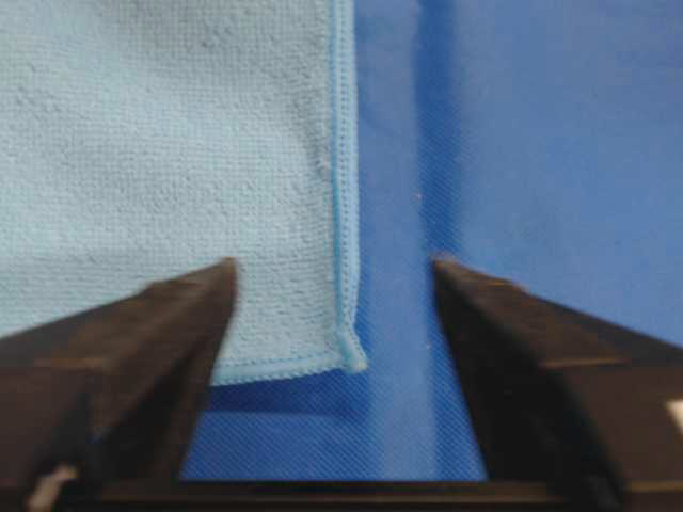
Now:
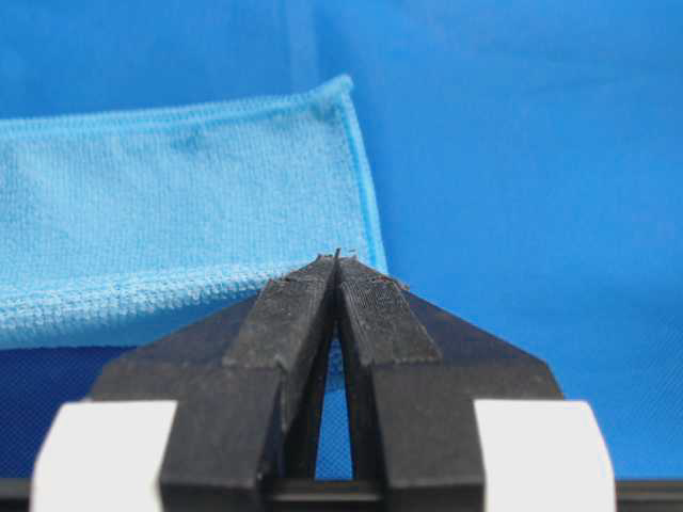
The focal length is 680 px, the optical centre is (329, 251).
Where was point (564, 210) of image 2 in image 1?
out of view
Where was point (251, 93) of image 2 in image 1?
out of view
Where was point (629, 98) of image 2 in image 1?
out of view
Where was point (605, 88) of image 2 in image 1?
out of view
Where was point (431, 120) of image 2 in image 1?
out of view
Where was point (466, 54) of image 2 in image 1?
out of view
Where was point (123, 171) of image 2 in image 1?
out of view
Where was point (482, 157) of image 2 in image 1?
out of view
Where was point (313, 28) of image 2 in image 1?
out of view
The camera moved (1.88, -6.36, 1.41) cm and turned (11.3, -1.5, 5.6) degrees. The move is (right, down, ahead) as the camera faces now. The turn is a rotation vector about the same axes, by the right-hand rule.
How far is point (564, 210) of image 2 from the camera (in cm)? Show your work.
In image 1: out of view, so can't triangulate
Depth by eye ≈ 23.9 cm
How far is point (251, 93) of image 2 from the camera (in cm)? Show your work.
In image 1: out of view, so can't triangulate
Depth by eye ≈ 24.5 cm
